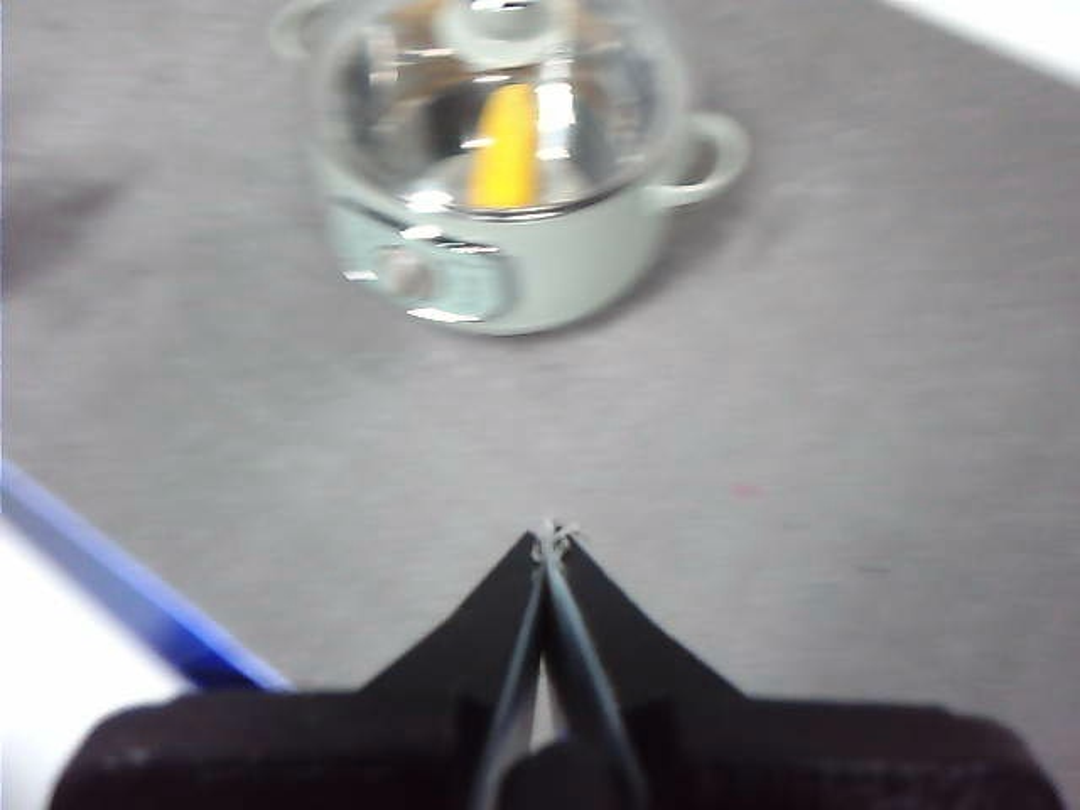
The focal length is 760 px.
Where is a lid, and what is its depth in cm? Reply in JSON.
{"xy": [496, 108], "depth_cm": 54.7}
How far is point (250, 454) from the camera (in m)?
0.49
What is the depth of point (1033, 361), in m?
0.56
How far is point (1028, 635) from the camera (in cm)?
46.4
